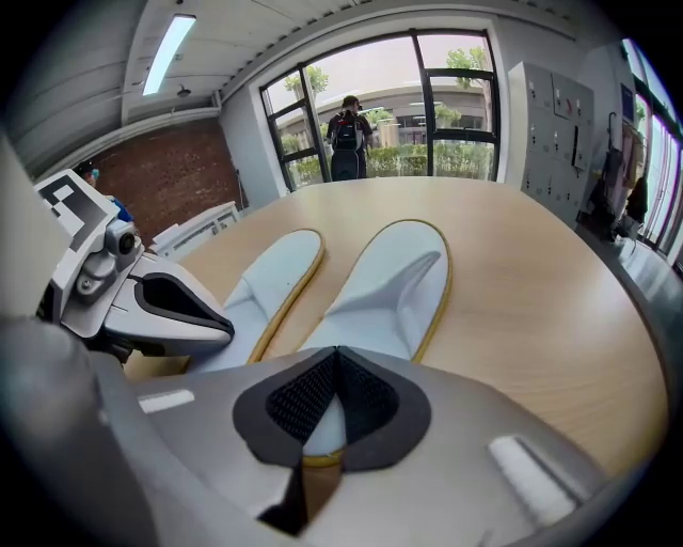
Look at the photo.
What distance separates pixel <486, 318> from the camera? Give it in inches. 3.8 in, roughly.
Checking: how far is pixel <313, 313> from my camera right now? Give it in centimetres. 14.0 cm or so.
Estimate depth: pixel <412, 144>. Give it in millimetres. Depth: 1735 mm.
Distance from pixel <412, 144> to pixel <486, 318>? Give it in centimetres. Approximately 249.8 cm.
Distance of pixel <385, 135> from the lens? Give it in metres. I'd estimate 1.795 m.
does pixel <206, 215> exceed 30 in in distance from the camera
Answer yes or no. Yes.
